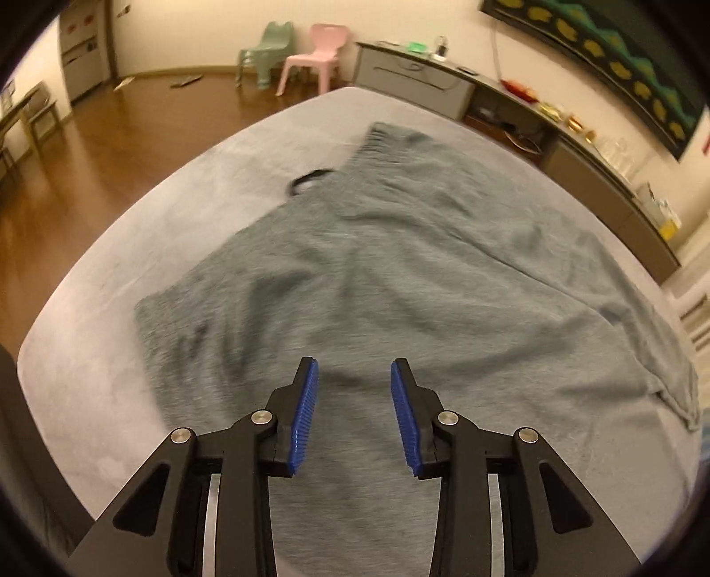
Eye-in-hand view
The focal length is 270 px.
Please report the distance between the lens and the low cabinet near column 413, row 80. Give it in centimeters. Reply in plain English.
103.6 cm, roughly.
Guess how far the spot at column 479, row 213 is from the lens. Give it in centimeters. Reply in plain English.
Somewhere near 27.1 cm.
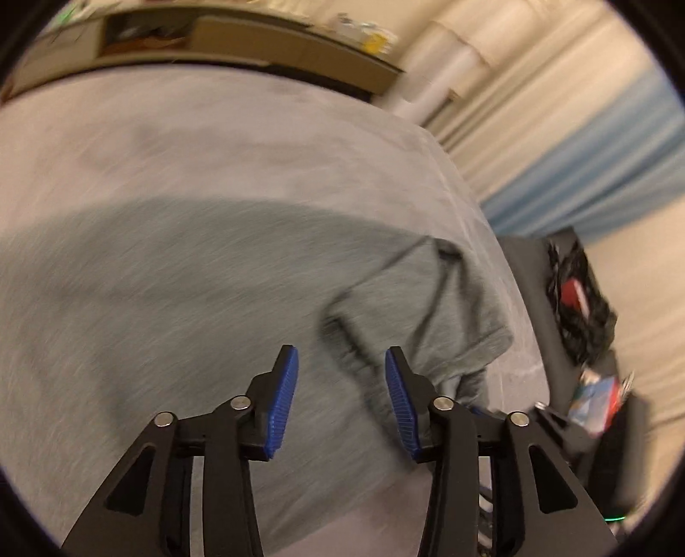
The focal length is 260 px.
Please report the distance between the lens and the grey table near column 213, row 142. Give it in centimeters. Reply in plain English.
25.6 cm, roughly.
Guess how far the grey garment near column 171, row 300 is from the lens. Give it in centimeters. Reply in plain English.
Somewhere near 17.7 cm.
